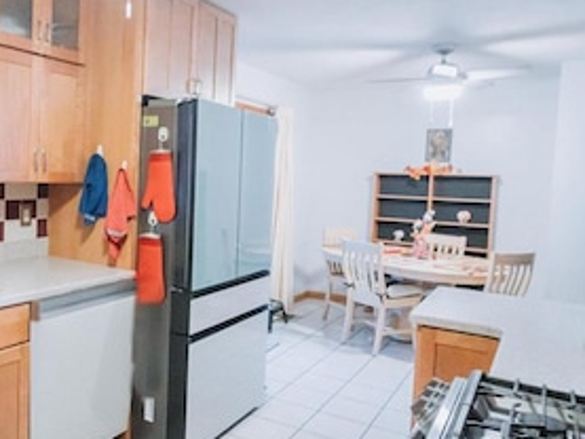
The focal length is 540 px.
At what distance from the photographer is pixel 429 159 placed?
587 centimetres

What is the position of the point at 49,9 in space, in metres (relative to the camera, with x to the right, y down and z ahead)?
(-1.11, -0.97, 2.28)

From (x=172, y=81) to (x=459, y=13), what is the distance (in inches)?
70.4

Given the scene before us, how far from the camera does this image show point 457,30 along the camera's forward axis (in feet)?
12.7

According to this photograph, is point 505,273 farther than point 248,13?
Yes

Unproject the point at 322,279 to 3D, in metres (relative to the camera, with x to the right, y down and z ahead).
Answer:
(0.24, 0.66, 6.29)

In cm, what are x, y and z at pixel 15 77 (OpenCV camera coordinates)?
(-120, -63, 214)

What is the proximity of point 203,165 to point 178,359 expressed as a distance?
918 millimetres

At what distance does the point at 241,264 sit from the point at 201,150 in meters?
0.74

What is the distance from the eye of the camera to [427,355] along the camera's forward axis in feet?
7.25

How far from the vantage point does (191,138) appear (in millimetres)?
2435

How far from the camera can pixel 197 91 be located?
297 centimetres

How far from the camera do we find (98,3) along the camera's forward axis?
254 centimetres

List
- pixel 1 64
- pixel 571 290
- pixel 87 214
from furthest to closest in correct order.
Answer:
pixel 571 290 → pixel 87 214 → pixel 1 64

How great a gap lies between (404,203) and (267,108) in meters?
1.76

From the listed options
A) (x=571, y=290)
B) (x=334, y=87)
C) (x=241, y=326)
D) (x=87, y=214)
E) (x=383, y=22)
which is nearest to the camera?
(x=87, y=214)

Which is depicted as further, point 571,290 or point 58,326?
point 571,290

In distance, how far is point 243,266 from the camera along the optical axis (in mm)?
2965

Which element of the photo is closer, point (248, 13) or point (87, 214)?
point (87, 214)

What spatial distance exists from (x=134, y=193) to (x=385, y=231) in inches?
153

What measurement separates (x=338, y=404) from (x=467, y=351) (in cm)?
149

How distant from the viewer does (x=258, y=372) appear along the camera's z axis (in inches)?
126

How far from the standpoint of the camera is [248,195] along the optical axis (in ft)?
9.65
